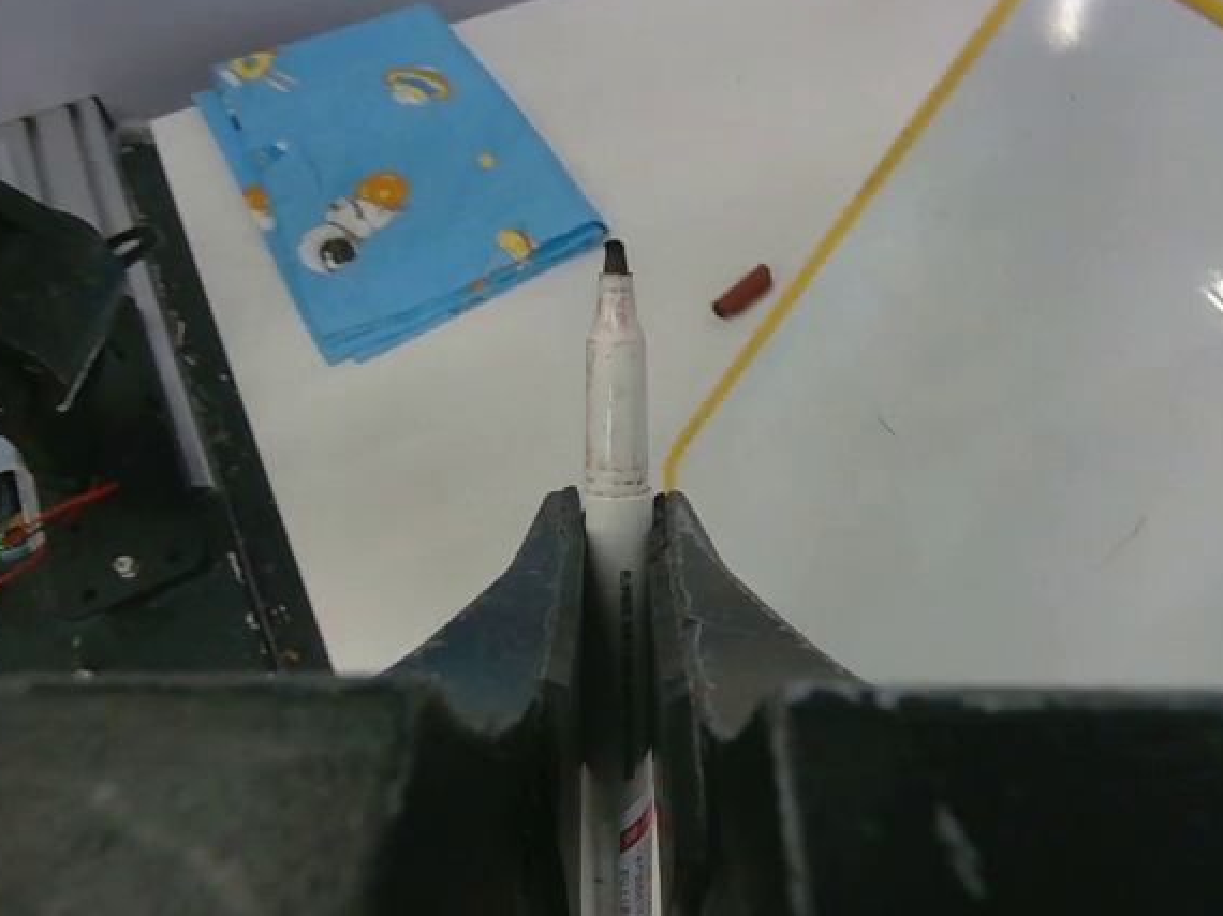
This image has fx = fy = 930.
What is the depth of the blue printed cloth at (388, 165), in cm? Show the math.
True size ≈ 18.6 cm
Edges: (258, 230), (513, 103)
Size in pixels = √((513 − 258)² + (230 − 103)²) = 285 px
Depth = focal length × true size ÷ size in pixels = 930 × 18.6 ÷ 285 = 60.7 cm
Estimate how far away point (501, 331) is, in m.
0.533
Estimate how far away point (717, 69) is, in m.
0.666
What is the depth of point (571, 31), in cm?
69.4
